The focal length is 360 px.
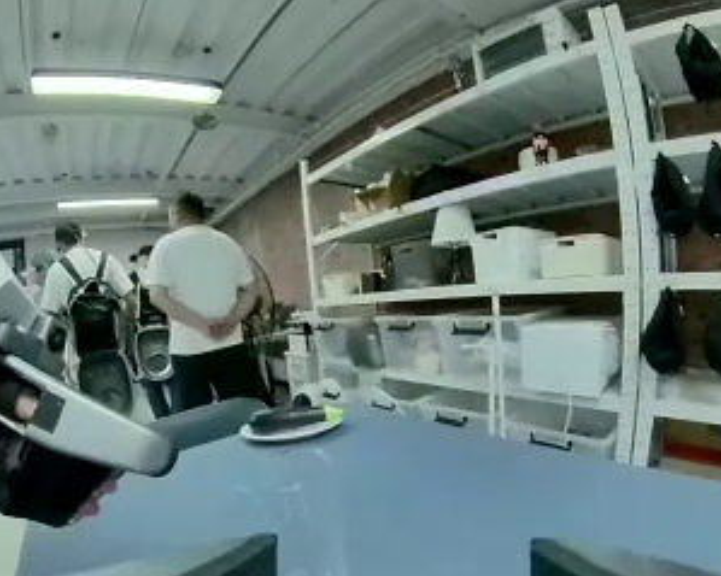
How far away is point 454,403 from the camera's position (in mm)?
1575

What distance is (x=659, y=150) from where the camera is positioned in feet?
2.92

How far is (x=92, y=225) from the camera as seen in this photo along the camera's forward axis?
181.08 inches

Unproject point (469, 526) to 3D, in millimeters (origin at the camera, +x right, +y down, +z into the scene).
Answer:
(98, 219, 281)

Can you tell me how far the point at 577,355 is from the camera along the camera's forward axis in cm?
105.2

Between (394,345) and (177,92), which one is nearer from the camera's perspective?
(394,345)

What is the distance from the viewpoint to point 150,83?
1946 mm

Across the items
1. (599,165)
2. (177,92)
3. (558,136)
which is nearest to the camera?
(599,165)

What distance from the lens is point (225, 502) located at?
0.38 m

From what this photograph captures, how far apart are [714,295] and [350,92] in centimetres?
295.9

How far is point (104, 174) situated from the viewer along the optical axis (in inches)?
147.52

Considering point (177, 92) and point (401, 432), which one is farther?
point (177, 92)

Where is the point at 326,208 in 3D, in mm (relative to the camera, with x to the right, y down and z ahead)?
(-306, -716, 3313)

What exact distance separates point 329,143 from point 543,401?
286.1cm

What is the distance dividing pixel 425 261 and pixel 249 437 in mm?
1293

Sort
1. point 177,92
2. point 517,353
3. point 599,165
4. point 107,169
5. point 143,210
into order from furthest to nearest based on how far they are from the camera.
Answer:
point 143,210, point 107,169, point 177,92, point 517,353, point 599,165

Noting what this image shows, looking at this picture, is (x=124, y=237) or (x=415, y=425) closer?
(x=415, y=425)

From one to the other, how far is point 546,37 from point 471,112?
17.53 inches

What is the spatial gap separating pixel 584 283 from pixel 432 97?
5.781 ft

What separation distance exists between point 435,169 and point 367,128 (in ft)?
4.88

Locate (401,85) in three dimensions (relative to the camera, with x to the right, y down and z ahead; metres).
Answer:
(0.255, -1.409, 2.425)

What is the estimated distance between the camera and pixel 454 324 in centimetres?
143.8

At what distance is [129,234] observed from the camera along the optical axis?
486.3 centimetres
